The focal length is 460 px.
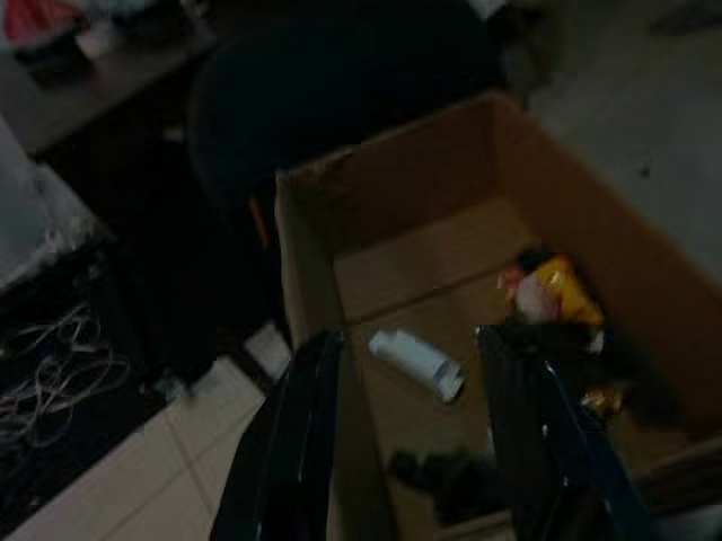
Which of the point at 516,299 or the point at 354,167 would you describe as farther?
the point at 354,167

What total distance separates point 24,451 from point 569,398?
1.36 metres

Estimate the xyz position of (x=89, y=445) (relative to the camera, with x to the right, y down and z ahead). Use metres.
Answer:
(-0.627, 0.404, 1.052)

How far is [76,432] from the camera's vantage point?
108.2 centimetres

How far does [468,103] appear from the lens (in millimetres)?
570

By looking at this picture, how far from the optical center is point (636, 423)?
0.42 metres

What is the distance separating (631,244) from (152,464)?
100.3 cm

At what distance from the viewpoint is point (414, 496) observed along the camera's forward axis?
1.417ft

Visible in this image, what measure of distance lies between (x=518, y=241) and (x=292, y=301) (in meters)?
0.33

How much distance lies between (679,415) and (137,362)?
3.232ft

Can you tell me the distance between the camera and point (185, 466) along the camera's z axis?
961 millimetres

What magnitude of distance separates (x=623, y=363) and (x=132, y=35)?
0.96 m

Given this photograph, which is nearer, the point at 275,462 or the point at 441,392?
the point at 275,462

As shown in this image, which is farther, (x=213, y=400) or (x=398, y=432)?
(x=213, y=400)

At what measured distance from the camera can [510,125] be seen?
55.3 centimetres

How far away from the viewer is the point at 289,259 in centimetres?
46.2

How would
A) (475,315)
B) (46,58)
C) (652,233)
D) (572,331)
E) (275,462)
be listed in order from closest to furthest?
(275,462) → (652,233) → (572,331) → (475,315) → (46,58)

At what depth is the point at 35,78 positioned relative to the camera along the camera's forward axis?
0.86 meters

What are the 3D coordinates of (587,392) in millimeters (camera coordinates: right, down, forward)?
(199, 110, 411)

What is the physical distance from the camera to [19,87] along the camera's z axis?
0.84 meters

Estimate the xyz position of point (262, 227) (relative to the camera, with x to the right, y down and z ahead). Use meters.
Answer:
(-0.129, -0.053, 0.586)

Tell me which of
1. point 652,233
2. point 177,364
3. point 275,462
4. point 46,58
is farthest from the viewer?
point 177,364

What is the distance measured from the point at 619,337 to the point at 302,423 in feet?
1.48
